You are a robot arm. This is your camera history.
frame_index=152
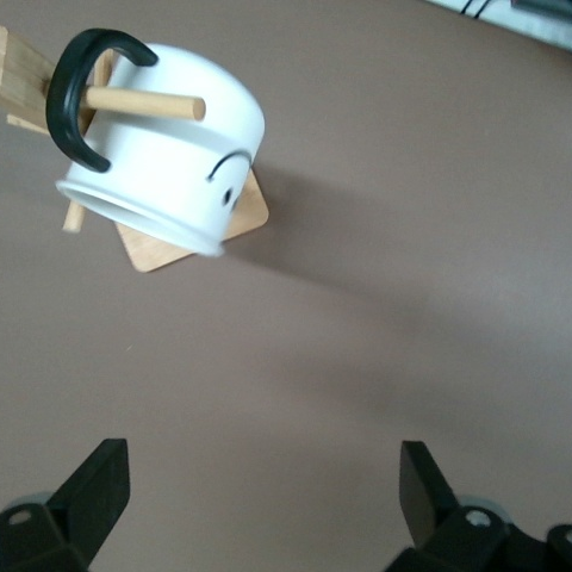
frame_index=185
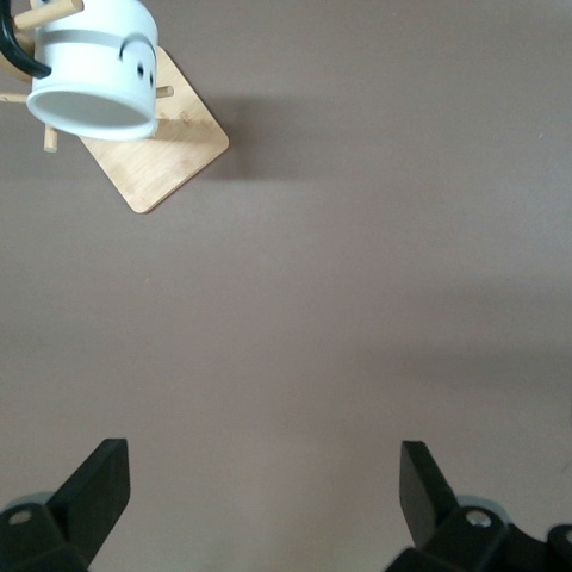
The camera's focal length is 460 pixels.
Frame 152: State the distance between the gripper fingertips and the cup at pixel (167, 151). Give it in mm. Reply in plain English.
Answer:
The distance separating the cup at pixel (167, 151) from the fingertips is 147 mm.
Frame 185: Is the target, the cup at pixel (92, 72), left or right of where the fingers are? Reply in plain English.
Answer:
With the gripper as reference, the cup at pixel (92, 72) sits to the left.
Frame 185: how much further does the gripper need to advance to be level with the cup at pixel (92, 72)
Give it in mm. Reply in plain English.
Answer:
Along where the gripper points, the separation between its tips and the cup at pixel (92, 72) is 169 mm.
